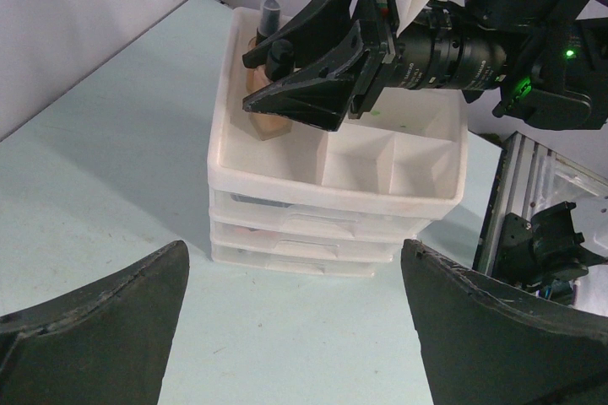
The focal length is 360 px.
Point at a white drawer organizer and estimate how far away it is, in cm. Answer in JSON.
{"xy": [322, 196], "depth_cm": 32.1}
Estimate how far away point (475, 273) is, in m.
0.10
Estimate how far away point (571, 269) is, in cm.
46.4
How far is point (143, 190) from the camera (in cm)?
52.6
